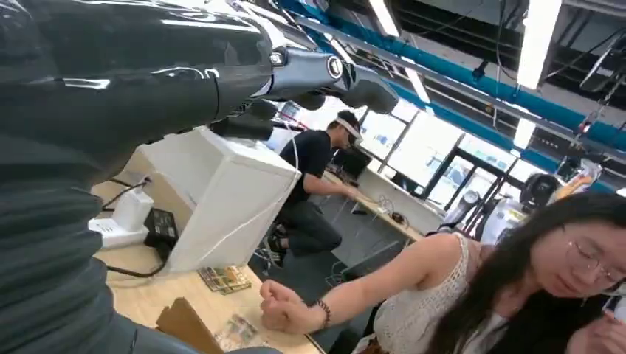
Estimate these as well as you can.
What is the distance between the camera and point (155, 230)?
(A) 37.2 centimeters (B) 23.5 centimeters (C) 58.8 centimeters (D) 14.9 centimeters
(C) 58.8 centimeters
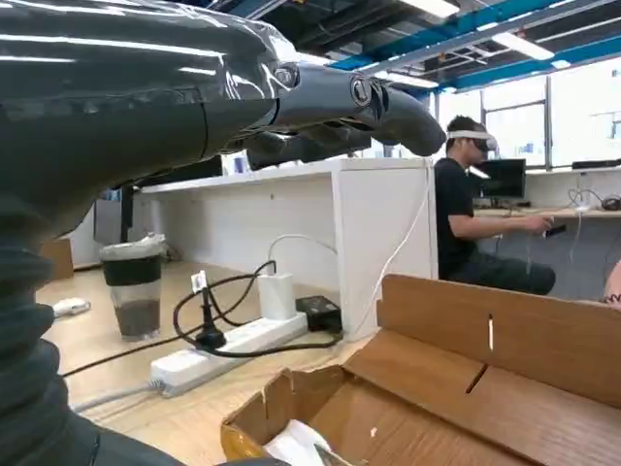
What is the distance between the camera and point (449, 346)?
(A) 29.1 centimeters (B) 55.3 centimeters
(A) 29.1 centimeters
